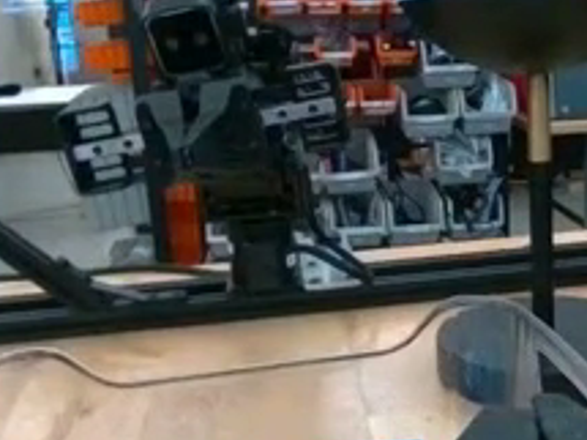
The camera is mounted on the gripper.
<question>Along the viewing direction, how far away is the point at (296, 241)? Round it.</question>
<answer>79 cm, roughly.</answer>
<question>Along the viewing direction, how far away is the point at (271, 321)? Round it.</question>
<answer>75 cm, roughly.</answer>
<question>Along the viewing direction, how far away is the point at (356, 263)? Round it.</question>
<answer>78 cm, roughly.</answer>
<question>Along the viewing direction, how far away is the point at (413, 356)? Round it.</question>
<answer>64 cm, roughly.</answer>
<question>Along the viewing direction, how far away is the point at (328, 1)? Round it.</question>
<answer>225 cm, roughly.</answer>
